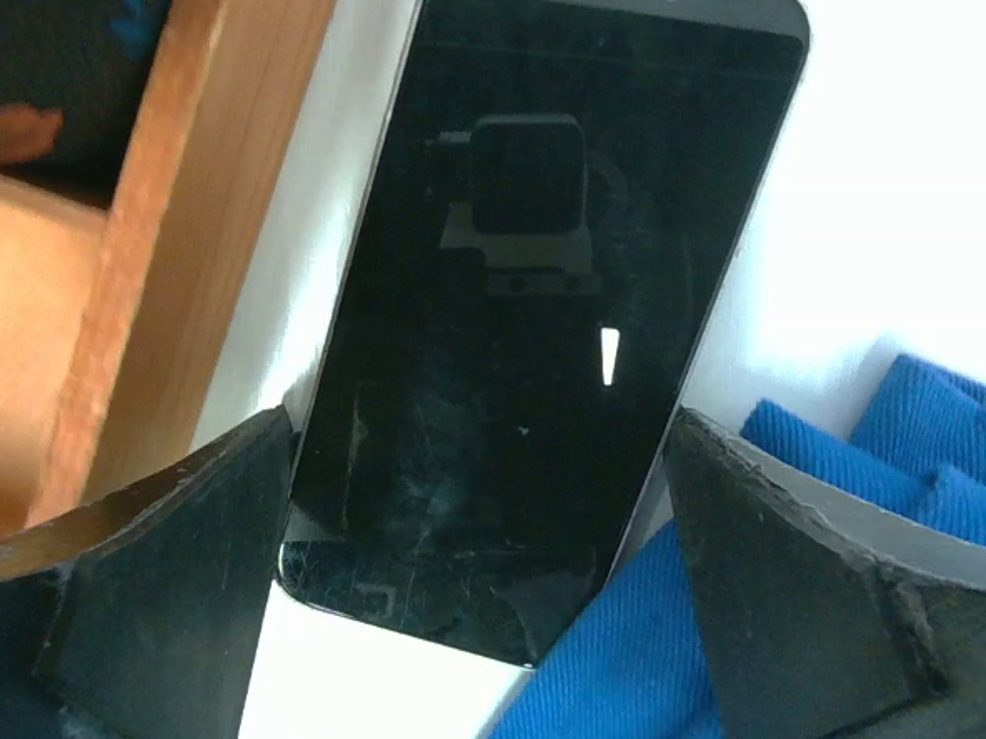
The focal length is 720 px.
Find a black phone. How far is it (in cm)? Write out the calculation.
Location: (605, 57)
Edge pixels: (356, 239), (698, 337)
Span in the image = sqrt((698 - 356)**2 + (337 - 239)**2) = 356 px
Physical span ~ 6.7 cm
Depth = focal length * physical span / span in the image = 720 * 6.7 / 356 = 13.6 cm
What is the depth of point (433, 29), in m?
0.12
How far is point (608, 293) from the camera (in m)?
0.14
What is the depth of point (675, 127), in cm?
12.8
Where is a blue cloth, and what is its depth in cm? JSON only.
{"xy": [963, 460], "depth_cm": 13.9}
